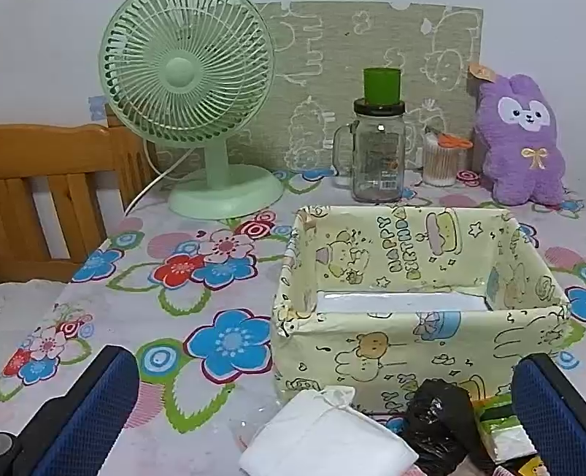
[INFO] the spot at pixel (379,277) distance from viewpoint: 16.4 in
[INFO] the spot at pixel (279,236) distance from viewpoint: 22.3 in
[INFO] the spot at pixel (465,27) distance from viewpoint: 25.0 in
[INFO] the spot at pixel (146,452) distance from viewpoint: 11.4 in
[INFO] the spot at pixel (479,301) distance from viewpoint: 15.8 in
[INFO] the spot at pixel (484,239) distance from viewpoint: 15.3 in
